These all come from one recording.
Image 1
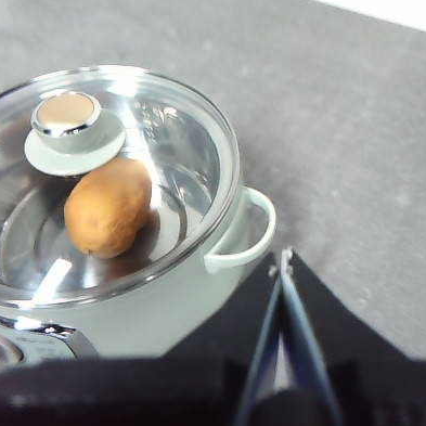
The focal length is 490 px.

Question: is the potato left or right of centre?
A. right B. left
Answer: B

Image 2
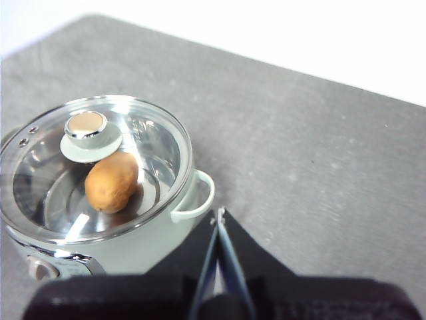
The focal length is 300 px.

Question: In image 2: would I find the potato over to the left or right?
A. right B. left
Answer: B

